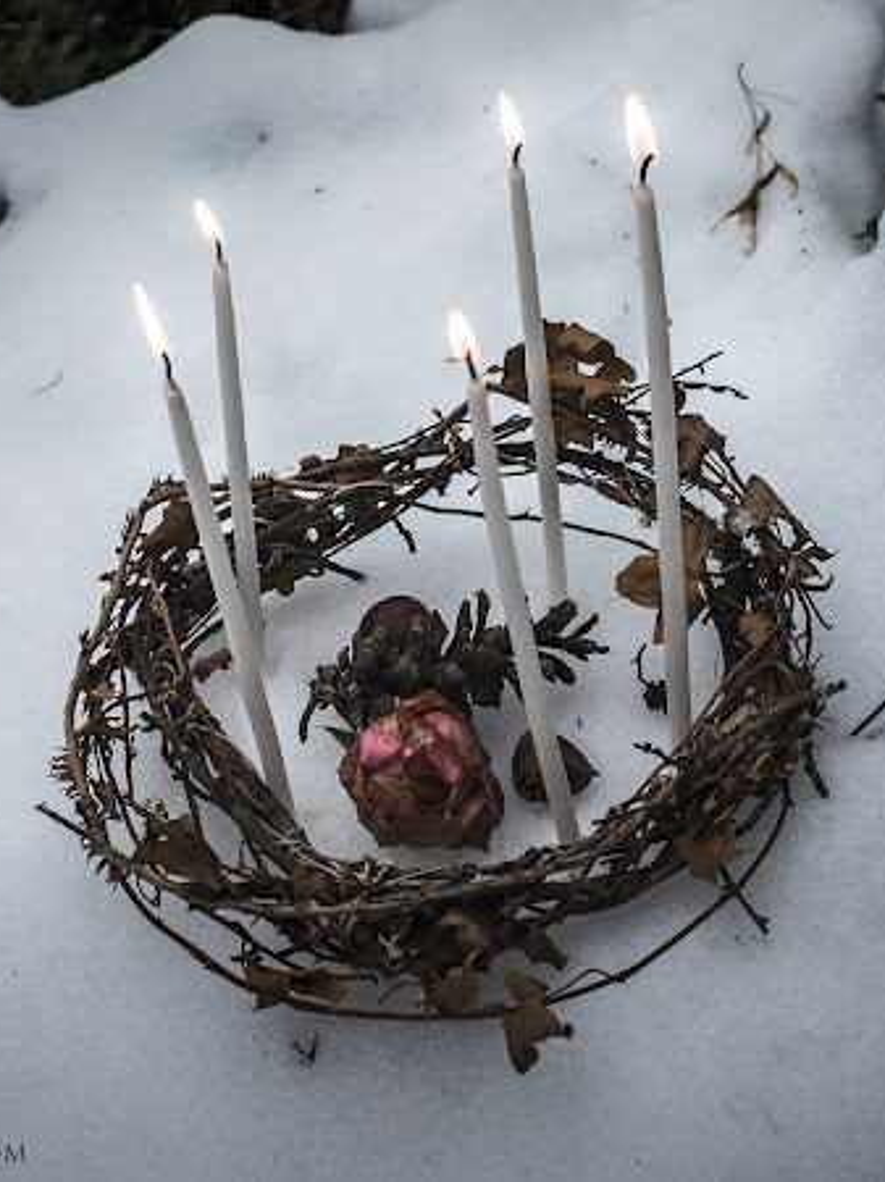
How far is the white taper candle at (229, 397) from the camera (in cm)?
60.9
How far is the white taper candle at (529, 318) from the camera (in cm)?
59.7
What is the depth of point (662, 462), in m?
0.556
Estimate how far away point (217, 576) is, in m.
0.568
